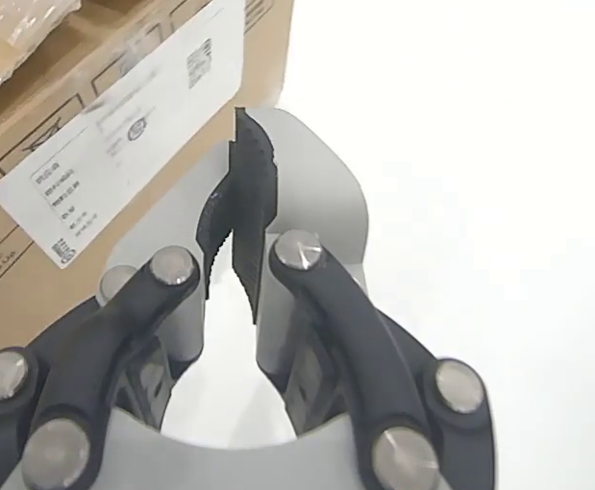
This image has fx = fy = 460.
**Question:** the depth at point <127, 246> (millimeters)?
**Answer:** ~93 millimetres

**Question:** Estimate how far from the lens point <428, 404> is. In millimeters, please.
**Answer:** ~77 millimetres

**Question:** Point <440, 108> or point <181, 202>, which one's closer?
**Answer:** point <181, 202>

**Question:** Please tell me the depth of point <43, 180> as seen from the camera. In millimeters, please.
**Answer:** ~145 millimetres

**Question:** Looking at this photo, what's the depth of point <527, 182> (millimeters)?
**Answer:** ~318 millimetres

